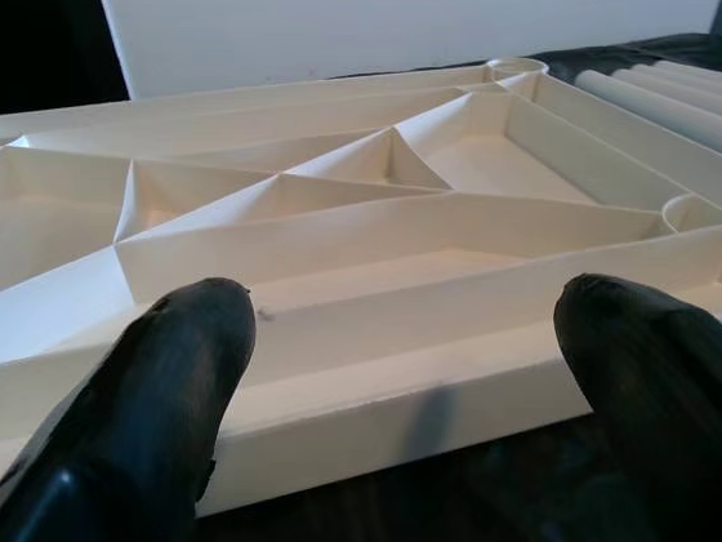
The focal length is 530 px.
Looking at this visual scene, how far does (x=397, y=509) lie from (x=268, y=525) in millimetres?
37

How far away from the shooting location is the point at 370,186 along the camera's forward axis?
0.22 m

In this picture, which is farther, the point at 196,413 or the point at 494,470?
the point at 494,470

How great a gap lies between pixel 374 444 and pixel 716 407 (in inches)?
3.96

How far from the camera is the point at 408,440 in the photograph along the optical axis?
151mm

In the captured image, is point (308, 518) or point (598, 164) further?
point (598, 164)

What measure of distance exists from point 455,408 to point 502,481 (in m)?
0.03

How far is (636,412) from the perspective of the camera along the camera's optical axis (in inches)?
2.91

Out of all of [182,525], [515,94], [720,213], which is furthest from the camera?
[515,94]

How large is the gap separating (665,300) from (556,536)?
95mm

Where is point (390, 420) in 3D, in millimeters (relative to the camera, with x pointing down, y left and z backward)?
(41, -8, -144)

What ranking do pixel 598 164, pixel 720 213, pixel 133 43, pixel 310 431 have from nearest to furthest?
pixel 310 431 → pixel 720 213 → pixel 598 164 → pixel 133 43

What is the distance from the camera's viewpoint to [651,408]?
0.07 meters

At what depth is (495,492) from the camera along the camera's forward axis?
0.15 meters

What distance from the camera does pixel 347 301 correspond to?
151 mm

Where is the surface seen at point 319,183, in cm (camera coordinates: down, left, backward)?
(-3.7, 1.8, -22.3)

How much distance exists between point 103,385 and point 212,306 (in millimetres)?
25

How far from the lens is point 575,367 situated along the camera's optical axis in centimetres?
9.4

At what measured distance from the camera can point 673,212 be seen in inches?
7.68

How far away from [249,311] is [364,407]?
5.2 centimetres

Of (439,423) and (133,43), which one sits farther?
(133,43)

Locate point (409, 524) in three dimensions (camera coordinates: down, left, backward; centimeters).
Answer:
(7.1, -1.4, -14.5)

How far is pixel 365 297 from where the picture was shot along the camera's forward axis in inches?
5.99
